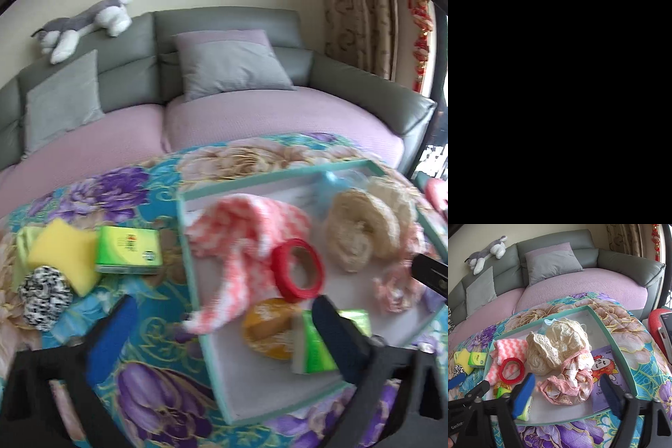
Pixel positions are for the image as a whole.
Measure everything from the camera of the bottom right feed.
I'd like the distance from the camera to the teal-rimmed white tray at 598,335.
Answer: 0.209 metres
From where the camera stands, is the surface at 600,278 or the surface at 502,274 closer?
Answer: the surface at 600,278
Looking at this photo, what's the depth of the surface at 614,374?
Answer: 0.137 metres
which of the surface at 652,302 and the surface at 498,350 does the camera see from farther away
Answer: the surface at 652,302
What's the depth of the surface at 591,408 in this frame?
Answer: 0.125 metres
How much distance separates the camera from the surface at 605,275?
Answer: 0.523 metres
Estimate the distance that separates the surface at 614,374 and the teal-rimmed white tray at 598,335.
Answer: 0.093 metres
